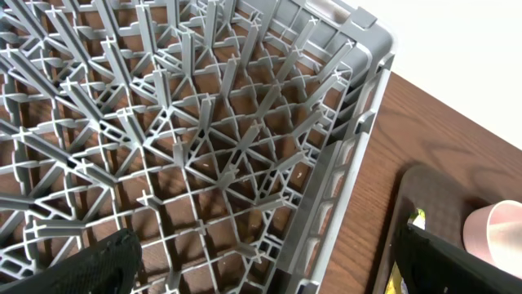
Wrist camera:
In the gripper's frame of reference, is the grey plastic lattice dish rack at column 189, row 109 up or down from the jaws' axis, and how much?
Down by 31 millimeters
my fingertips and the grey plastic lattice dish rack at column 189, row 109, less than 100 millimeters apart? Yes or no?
No
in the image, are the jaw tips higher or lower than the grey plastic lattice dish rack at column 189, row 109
Lower
